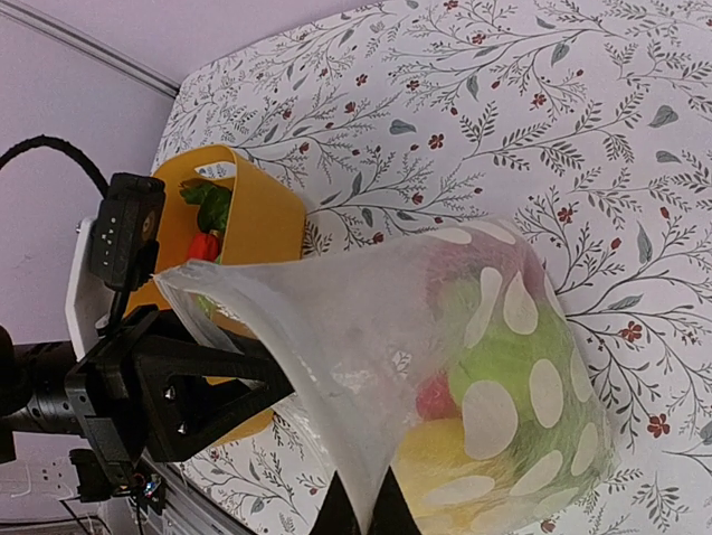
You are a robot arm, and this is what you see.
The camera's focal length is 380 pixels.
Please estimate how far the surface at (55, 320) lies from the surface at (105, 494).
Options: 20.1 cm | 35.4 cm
35.4 cm
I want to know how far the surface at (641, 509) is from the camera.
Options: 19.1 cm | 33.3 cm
19.1 cm
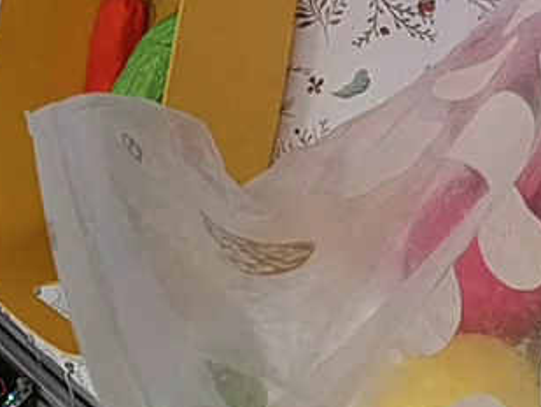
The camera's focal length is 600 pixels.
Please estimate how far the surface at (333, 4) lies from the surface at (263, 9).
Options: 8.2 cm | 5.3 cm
5.3 cm
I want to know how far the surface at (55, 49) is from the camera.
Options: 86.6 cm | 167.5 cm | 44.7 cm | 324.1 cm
44.7 cm
